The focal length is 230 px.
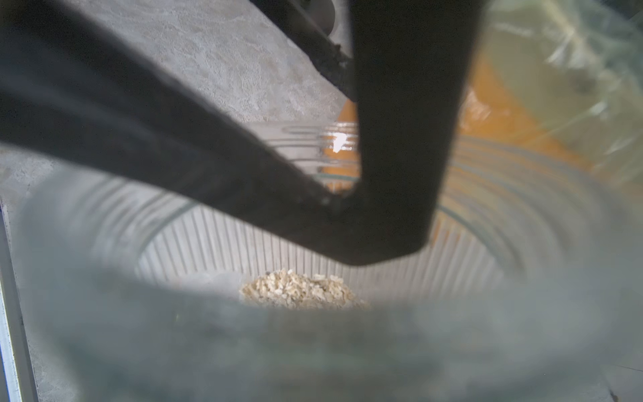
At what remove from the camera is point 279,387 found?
0.153 m

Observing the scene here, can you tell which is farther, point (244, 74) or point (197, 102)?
point (244, 74)

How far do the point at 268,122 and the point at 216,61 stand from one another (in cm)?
12.5

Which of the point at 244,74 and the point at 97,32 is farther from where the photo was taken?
the point at 244,74

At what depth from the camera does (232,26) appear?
38.4cm

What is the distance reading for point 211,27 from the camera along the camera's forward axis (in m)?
0.373

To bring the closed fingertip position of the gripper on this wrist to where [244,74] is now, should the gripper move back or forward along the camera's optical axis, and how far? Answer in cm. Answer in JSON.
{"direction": "forward", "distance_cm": 27.2}

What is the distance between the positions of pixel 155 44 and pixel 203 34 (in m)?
0.072

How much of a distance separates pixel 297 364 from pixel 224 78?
395 mm

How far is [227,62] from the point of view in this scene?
0.365 m

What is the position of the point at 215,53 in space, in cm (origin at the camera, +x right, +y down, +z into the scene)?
(-15.8, -23.8, 36.4)

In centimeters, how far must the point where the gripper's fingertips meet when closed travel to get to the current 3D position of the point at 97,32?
10.4

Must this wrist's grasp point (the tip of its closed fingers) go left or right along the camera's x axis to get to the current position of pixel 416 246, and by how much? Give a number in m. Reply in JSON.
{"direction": "right", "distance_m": 0.022}

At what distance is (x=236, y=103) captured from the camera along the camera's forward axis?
351mm

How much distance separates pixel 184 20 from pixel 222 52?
0.076 meters

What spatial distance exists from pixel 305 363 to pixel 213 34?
18.25 inches

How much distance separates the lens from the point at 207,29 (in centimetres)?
37.0

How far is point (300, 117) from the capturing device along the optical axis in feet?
1.219

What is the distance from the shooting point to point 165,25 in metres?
0.354

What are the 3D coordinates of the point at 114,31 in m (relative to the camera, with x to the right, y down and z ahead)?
(-0.292, -0.247, 0.332)

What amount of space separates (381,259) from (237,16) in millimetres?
492

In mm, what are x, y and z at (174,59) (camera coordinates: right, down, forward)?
(-211, -215, 344)

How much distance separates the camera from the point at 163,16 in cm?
35.7

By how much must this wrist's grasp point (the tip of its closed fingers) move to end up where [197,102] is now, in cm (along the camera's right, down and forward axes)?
(-2.2, -6.9, -5.4)
